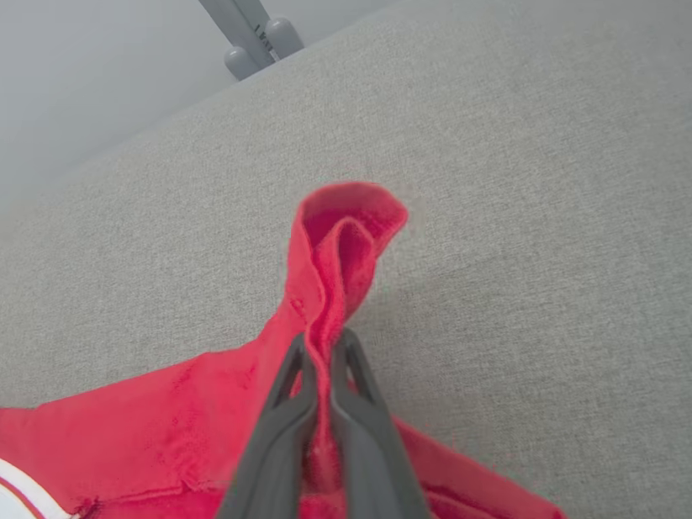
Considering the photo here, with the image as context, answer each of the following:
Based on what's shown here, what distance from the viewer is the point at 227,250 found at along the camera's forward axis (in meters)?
0.279

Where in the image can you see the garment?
(339,246)

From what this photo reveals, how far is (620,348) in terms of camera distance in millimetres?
178

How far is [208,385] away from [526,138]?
0.715ft

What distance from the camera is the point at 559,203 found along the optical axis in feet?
0.695

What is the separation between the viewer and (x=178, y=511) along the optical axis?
20.3 cm

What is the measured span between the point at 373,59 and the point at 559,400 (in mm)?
257

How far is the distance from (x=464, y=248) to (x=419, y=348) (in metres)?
0.057

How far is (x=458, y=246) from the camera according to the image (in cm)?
22.1

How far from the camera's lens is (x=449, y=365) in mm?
198

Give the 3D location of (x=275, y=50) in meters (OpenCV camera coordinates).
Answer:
(-0.109, -0.322, 0.645)

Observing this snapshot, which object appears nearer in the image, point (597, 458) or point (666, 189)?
point (597, 458)

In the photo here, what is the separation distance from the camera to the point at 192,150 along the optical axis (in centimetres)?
35.3

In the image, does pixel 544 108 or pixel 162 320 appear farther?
pixel 162 320

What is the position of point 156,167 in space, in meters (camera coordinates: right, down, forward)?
(-0.169, -0.082, 0.365)

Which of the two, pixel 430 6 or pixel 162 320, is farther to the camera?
pixel 430 6

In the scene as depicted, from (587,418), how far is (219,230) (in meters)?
0.238

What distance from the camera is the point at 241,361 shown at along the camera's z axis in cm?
22.0
